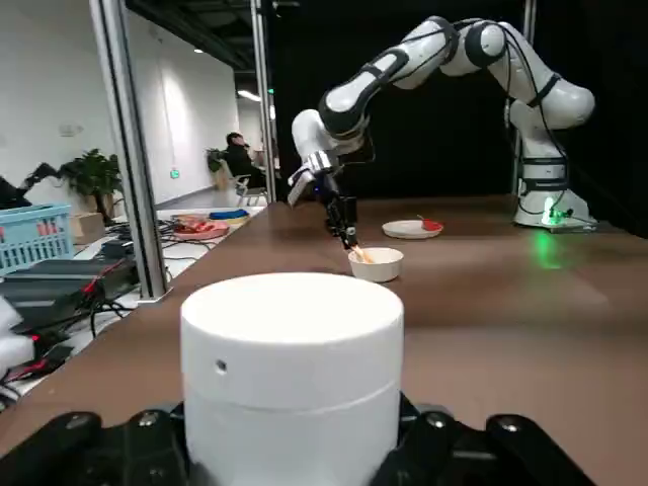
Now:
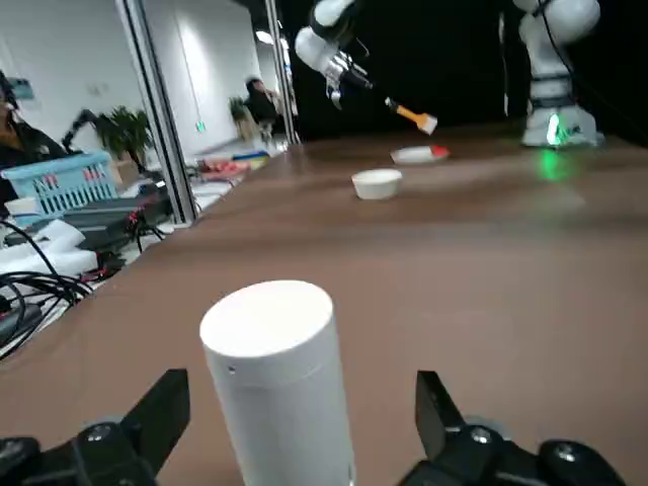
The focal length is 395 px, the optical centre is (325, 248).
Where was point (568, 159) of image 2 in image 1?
[566, 244]
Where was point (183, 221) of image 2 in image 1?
[151, 295]
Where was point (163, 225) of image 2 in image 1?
[125, 298]
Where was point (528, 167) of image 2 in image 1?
[527, 251]
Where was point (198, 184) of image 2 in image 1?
[171, 245]
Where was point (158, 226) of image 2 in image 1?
[119, 299]
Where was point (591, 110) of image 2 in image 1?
[583, 195]
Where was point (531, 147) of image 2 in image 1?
[524, 226]
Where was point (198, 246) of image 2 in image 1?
[167, 332]
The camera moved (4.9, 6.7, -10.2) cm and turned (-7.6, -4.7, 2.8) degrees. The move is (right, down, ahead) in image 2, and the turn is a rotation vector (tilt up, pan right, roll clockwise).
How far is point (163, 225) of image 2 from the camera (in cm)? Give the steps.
Match in image 1: (125, 298)
Lens distortion: small
With the camera's turn undone = (125, 298) rotated by (7.6, 4.7, -2.8) degrees = (167, 253)
Disparity in y = 253 - 225 = 28 px
Pixels from centre = 253 - 248 = 5 px
Depth = (focal length · move down - pixels from centre · move ahead) / disparity = (395 · 6.7 - 5 · (-10.2)) / 28 = (2646.5 - (-51)) / 28 = 2697.5 / 28 = 96.3 cm
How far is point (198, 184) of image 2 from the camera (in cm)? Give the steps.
Match in image 1: (171, 245)
Lens distortion: small
With the camera's turn undone = (171, 245) rotated by (7.6, 4.7, -2.8) degrees = (205, 200)
Disparity in y = 200 - 184 = 16 px
Pixels from centre = 200 - 248 = -48 px
Depth = (focal length · move down - pixels from centre · move ahead) / disparity = (395 · 6.7 - (-48) · (-10.2)) / 16 = (2646.5 - 489.6) / 16 = 2156.9 / 16 = 134.8 cm
